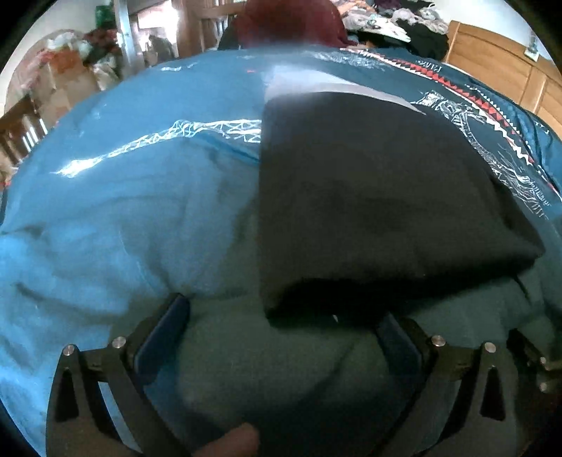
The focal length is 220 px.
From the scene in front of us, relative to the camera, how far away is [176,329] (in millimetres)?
84

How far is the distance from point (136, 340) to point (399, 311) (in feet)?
0.382

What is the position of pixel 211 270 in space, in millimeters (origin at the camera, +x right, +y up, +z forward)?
(-35, -18, 105)

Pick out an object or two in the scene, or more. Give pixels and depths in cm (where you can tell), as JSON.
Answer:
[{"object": "black garment", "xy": [379, 207], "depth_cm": 9.8}, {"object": "teal patterned bedspread", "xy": [133, 210], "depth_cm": 12.7}, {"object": "dark red cloth", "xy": [291, 21]}]

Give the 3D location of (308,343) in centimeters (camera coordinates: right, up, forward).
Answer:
(1.2, -4.6, 8.3)

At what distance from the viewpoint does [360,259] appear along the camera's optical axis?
0.271 feet

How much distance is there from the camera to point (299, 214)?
0.321 feet

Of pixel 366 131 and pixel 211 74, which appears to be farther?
pixel 211 74

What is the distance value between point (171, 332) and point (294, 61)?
612 mm

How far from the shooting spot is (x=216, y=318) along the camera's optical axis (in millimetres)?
91

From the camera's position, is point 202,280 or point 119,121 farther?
point 119,121

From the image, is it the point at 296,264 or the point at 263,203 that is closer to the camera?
the point at 296,264

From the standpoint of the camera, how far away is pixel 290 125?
14.8 cm

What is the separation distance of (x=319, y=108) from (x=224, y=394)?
0.684ft

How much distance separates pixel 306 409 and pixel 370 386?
28 mm

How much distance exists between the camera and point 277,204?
0.345 ft

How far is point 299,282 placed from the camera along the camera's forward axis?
0.264 ft

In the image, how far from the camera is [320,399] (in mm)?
68
